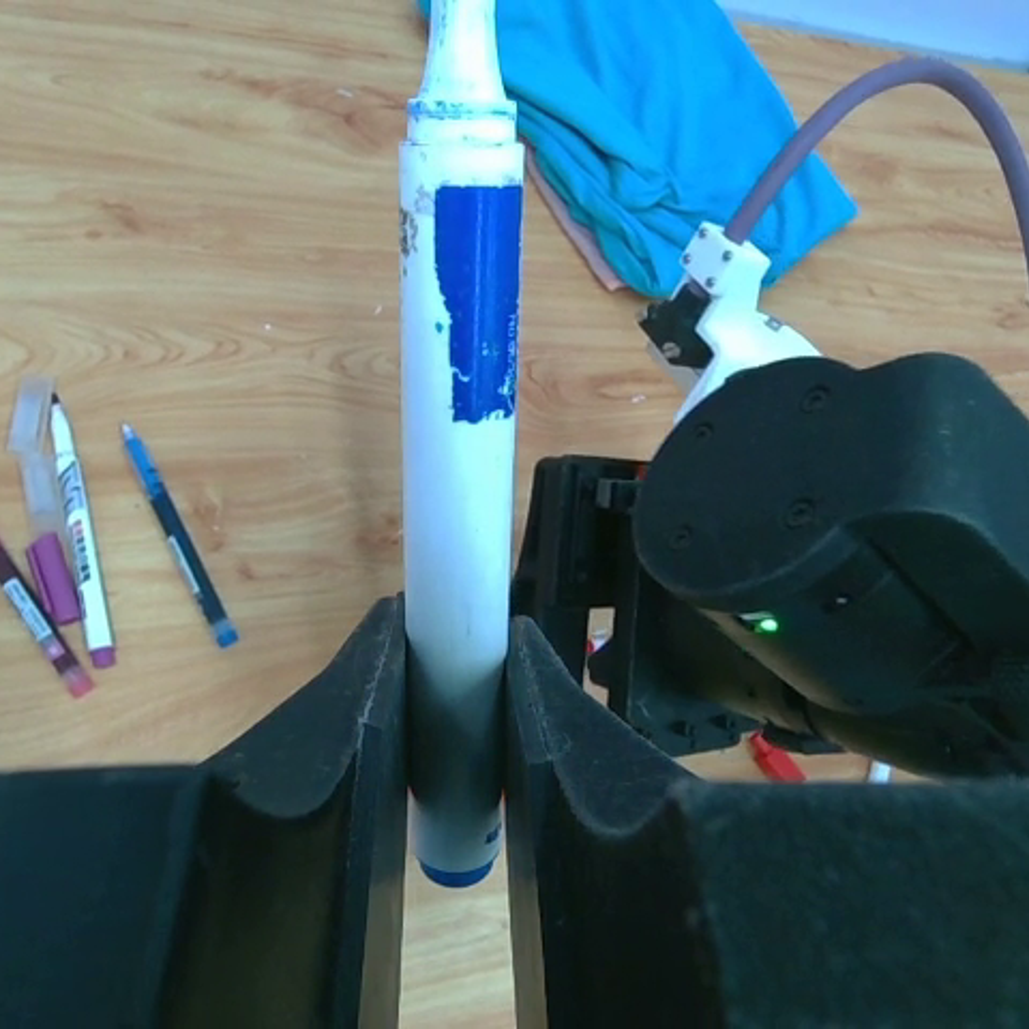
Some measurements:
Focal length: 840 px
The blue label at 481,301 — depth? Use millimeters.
Roughly 98 millimeters from the viewpoint.
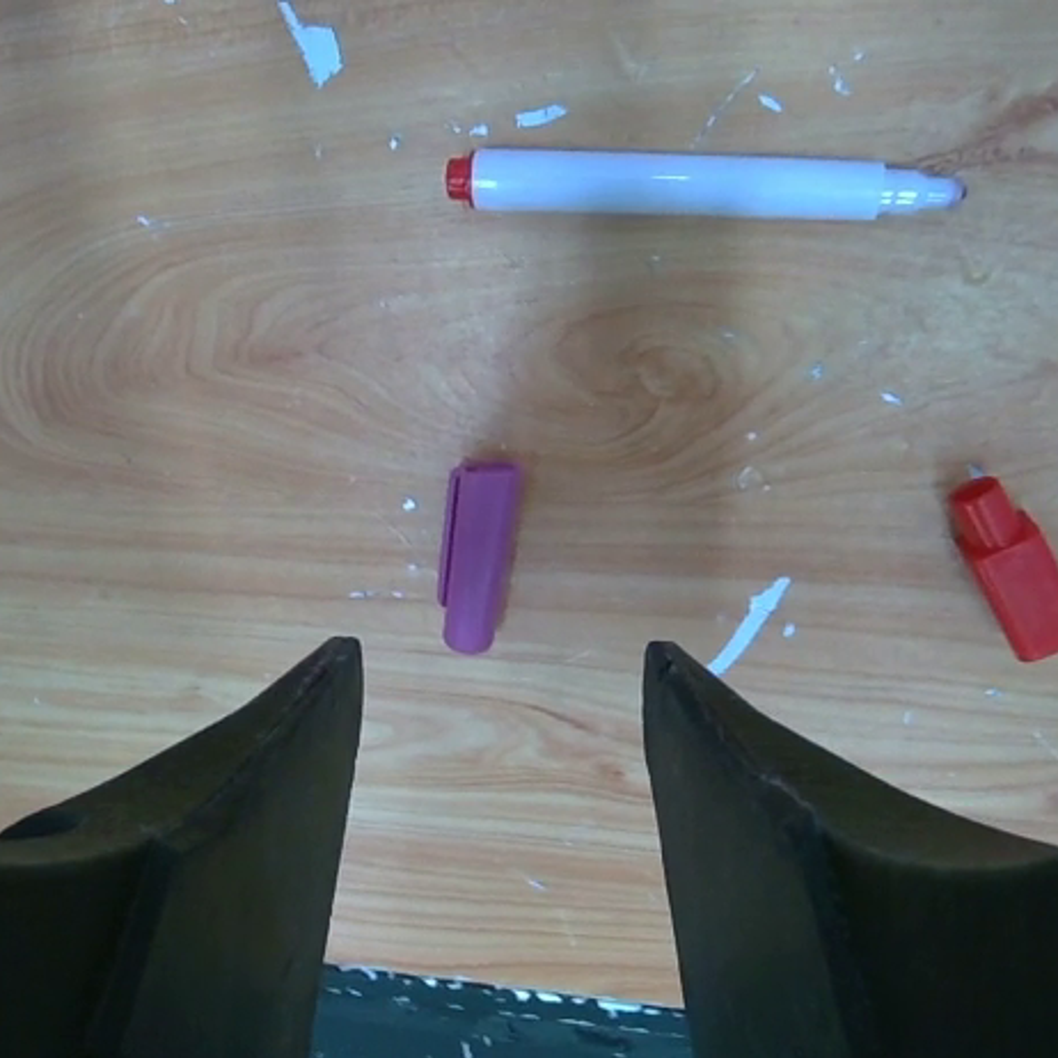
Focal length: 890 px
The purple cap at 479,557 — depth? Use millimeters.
Roughly 180 millimeters from the viewpoint.
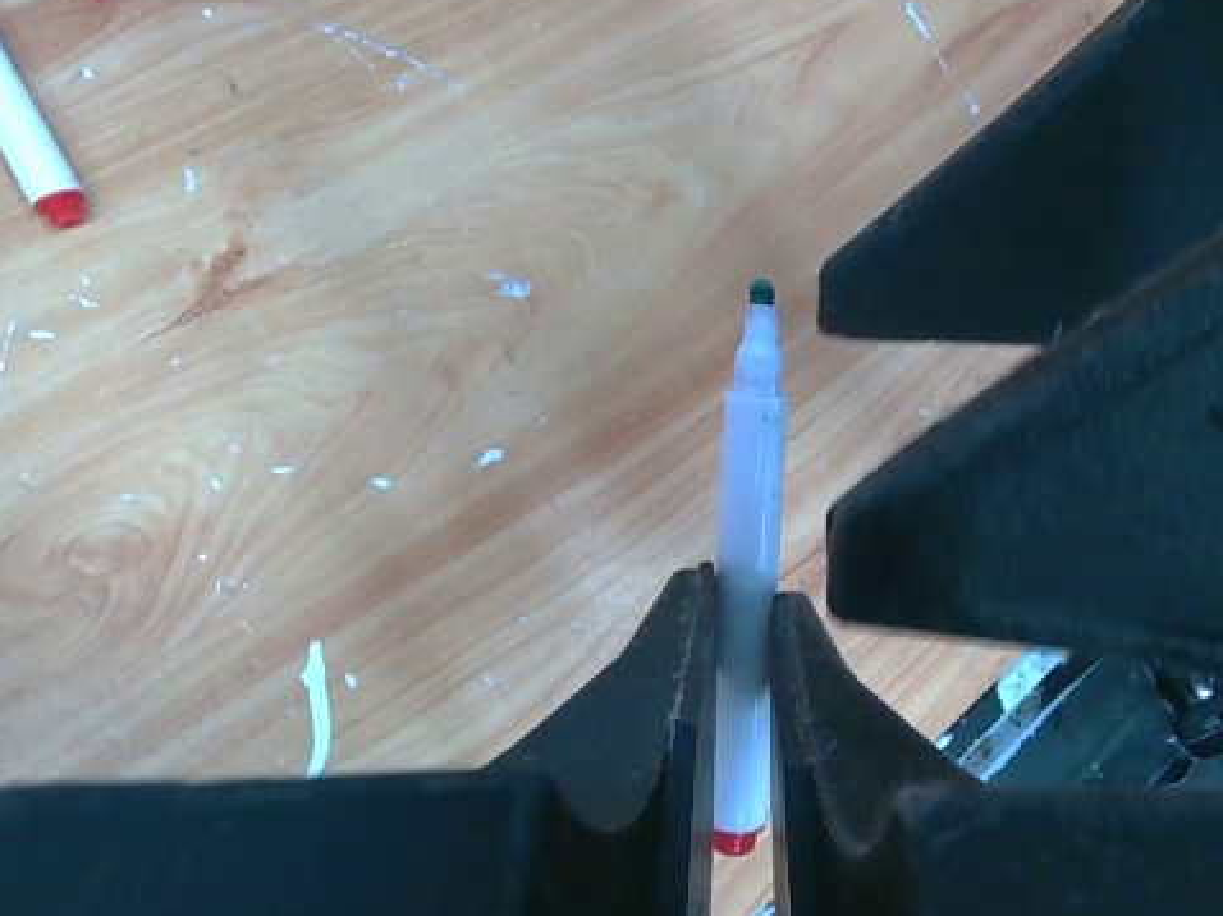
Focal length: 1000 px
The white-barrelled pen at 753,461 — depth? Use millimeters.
Roughly 139 millimeters from the viewpoint.
